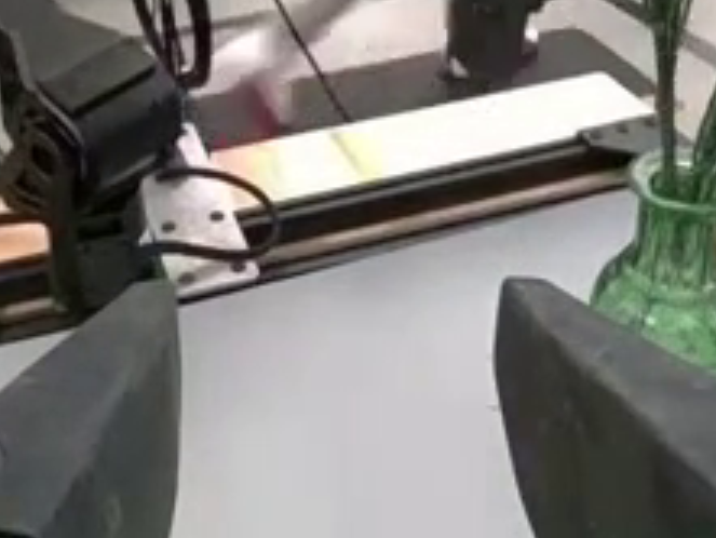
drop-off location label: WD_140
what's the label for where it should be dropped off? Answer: it's WD_140
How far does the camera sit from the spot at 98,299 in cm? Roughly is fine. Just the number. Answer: 57
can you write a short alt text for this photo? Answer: a robot gripper's two dark fingers reach over a pale grey table, with black machinery and a green vase nearby.
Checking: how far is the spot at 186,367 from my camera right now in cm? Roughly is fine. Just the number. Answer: 56
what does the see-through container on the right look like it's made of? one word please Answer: glass
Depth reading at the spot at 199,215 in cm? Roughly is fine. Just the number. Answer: 63
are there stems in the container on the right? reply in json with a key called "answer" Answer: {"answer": "yes"}
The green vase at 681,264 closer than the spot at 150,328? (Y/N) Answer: N.
